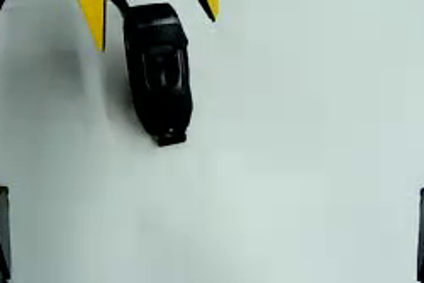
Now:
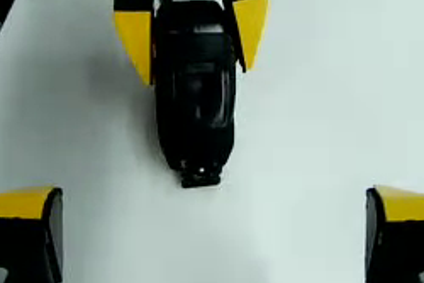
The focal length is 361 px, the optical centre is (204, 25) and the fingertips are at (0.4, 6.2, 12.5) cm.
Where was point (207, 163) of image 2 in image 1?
[174, 124]
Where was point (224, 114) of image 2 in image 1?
[182, 83]
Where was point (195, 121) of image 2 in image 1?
[162, 86]
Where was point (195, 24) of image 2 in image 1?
[153, 19]
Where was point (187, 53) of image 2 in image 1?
[149, 39]
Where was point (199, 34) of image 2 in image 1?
[156, 26]
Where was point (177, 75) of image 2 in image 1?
[144, 57]
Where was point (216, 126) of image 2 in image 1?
[177, 92]
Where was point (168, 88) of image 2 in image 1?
[139, 68]
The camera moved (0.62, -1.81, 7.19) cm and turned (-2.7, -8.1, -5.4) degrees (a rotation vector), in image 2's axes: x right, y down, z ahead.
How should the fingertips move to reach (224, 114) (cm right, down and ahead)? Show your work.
Same point in image 1: (182, 83)
Lens distortion: small
Without the rotation = (182, 83) rotated by (2.7, 8.1, 5.4) degrees = (228, 66)
Disparity in y = 66 − 114 = -48 px
Pixels from centre = 66 − 25 = 41 px
Depth = (focal length × move down − pixels from centre × move ahead) / disparity = (361 × (-1.81) − 41 × 7.19) / (-48) = (-653.41 − 294.79) / (-48) = -948.2 / (-48) = 19.8 cm
Right of the camera = (x − centre x) × depth / focal length = (224 − 204) × 19.8 / 361 = 1.1 cm
Down from the camera = (y − centre y) × depth / focal length = (114 − 25) × 19.8 / 361 = 4.9 cm
From the fingertips = (right, down, depth) − fingertips = (1.1, 4.9, 19.8) − (0.4, 6.2, 12.5) = (0.7, -1.3, 7.3) cm
Between the fingers? no
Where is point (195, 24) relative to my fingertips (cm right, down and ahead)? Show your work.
Same point in image 1: (153, 19)
Lens distortion: small
Without the rotation = (153, 19) rotated by (2.7, 8.1, 5.4) degrees = (206, 0)
Disparity in y = 0 − 24 = -24 px
Pixels from centre = 0 − 25 = -25 px
Depth = (focal length × move down − pixels from centre × move ahead) / disparity = (361 × (-1.81) − (-25) × 7.19) / (-24) = (-653.41 − (-179.75)) / (-24) = -473.66 / (-24) = 19.7 cm
Right of the camera = (x − centre x) × depth / focal length = (195 − 204) × 19.7 / 361 = -0.5 cm
Down from the camera = (y − centre y) × depth / focal length = (24 − 25) × 19.7 / 361 = -0.1 cm
From the fingertips = (right, down, depth) − fingertips = (-0.5, -0.1, 19.7) − (0.4, 6.2, 12.5) = (-0.9, -6.3, 7.2) cm
Between the fingers? no
